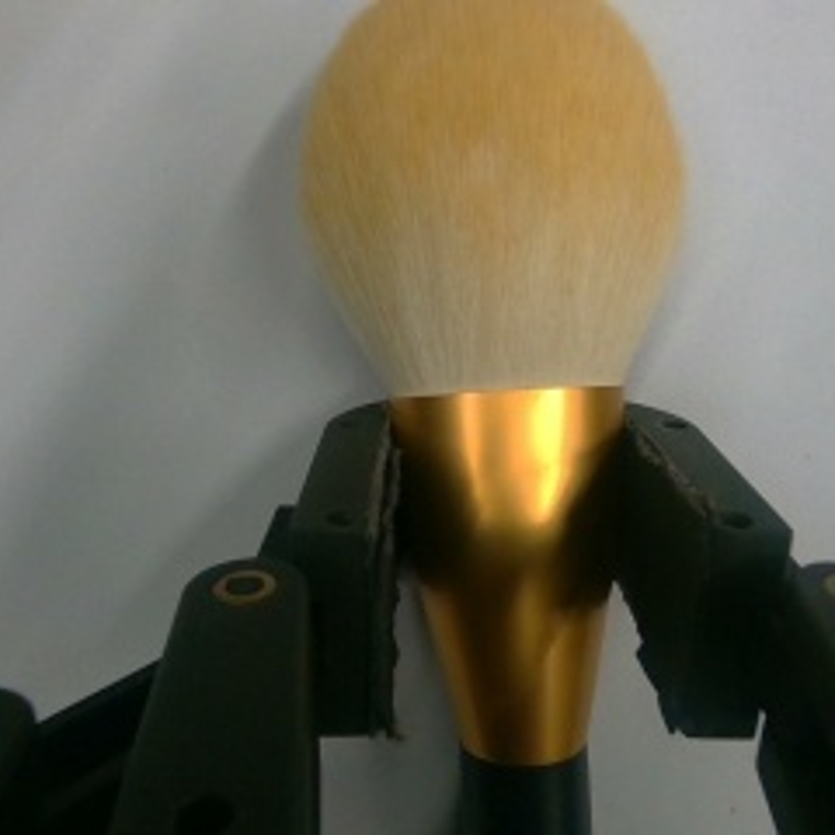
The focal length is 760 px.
Query: Before I do anything, I need to know how wide the gold ferrule is. Round it.
Result: 2 cm
Query: how long the gold ferrule in real life
Round it.
Result: 4 cm
